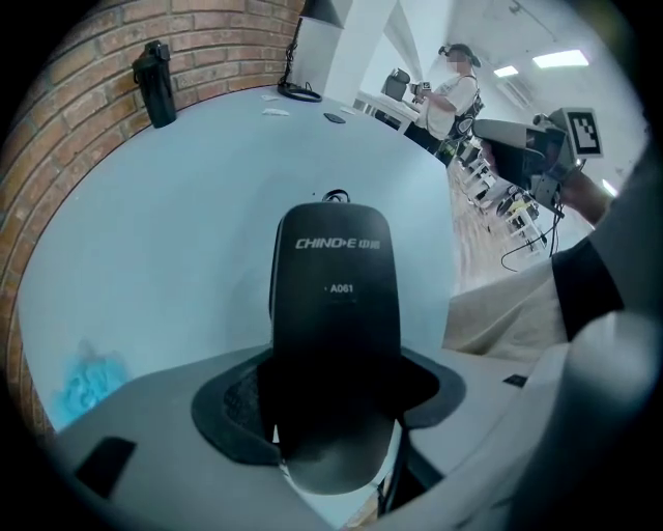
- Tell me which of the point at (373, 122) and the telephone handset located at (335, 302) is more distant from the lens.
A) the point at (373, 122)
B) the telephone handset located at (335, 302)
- A
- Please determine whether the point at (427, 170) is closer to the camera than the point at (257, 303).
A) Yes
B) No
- B
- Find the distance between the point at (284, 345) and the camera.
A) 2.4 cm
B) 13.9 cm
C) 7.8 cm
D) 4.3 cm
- C
